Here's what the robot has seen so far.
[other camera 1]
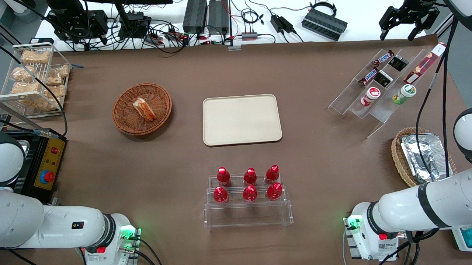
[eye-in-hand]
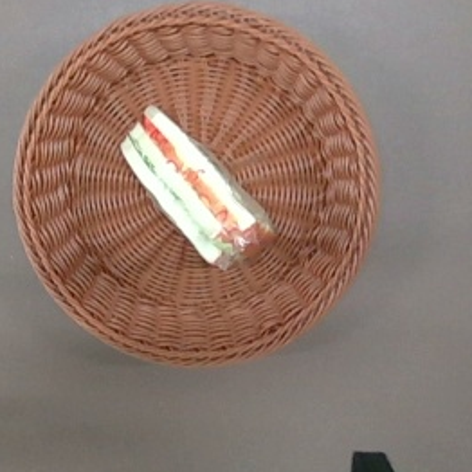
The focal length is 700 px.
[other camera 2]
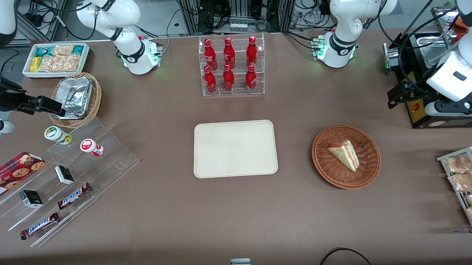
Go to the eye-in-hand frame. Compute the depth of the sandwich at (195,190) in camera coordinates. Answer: 513 millimetres.
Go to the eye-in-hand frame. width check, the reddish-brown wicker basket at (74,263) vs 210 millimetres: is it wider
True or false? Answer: True.
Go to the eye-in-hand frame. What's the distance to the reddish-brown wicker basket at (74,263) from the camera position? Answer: 603 millimetres.
